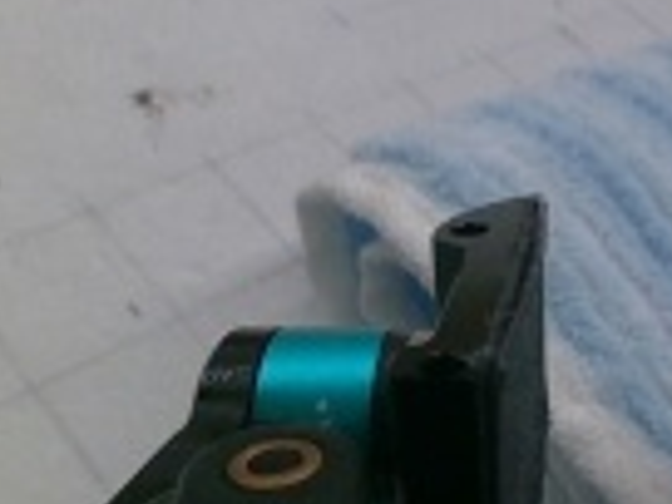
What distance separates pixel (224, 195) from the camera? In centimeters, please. 17.3 cm
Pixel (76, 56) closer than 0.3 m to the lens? yes
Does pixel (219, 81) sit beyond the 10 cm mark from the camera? yes
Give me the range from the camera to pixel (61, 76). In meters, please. 0.189 m
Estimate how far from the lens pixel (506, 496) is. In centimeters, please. 7.6 cm
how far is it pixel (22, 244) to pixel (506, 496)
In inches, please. 4.1 in
